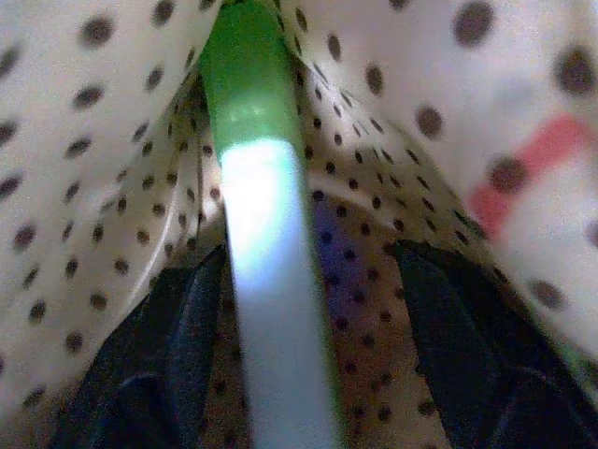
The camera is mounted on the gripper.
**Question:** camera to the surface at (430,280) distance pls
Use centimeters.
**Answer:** 8.2 centimeters

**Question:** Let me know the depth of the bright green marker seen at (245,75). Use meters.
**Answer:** 0.088 meters

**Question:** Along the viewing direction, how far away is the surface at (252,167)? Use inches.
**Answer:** 3.4 inches

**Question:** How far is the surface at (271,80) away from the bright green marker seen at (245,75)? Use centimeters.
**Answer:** 0.6 centimeters

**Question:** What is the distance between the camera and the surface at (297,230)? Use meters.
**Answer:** 0.089 meters

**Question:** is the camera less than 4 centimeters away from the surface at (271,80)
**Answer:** no

